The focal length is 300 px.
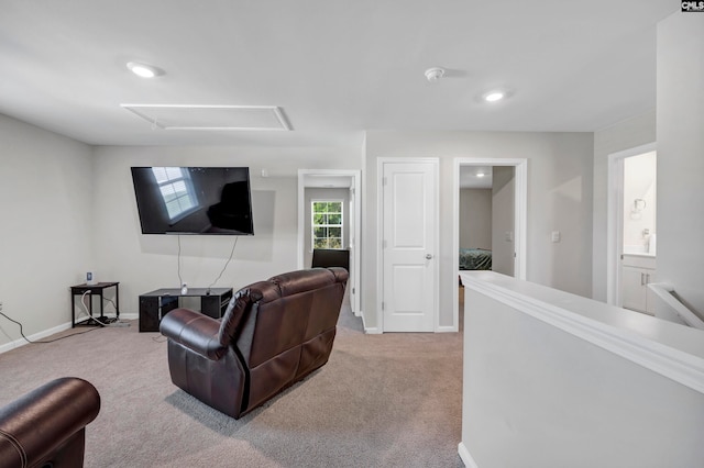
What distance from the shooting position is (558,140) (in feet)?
11.6

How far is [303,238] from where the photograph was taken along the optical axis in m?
4.24

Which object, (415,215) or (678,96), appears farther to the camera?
(415,215)

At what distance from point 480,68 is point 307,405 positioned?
2.64 m

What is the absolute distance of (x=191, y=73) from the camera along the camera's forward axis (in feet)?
7.25

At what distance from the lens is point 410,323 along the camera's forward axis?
352 cm

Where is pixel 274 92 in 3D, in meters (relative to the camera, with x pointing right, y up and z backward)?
(-0.65, 1.19, -2.54)

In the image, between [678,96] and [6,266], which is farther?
[6,266]

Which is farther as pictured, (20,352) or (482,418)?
(20,352)

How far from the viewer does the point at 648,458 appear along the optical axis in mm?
682

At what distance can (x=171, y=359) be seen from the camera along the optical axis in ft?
7.09

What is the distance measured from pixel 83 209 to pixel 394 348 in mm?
4291

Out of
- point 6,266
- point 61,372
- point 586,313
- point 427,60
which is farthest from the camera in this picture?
point 6,266

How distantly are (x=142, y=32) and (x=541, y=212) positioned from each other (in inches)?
156

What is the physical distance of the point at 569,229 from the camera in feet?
11.6

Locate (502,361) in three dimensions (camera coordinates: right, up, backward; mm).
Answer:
(642, -548, -1291)

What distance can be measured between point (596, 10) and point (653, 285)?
4.81ft

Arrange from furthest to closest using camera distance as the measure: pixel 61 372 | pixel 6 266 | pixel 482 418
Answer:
pixel 6 266
pixel 61 372
pixel 482 418

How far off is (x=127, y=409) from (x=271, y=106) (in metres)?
2.60

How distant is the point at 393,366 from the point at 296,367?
2.98 ft

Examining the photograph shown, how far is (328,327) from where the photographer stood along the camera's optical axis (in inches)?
96.1

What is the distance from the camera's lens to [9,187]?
10.1 ft

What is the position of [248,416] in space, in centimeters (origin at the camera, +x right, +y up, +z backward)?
(-66, -117, -193)
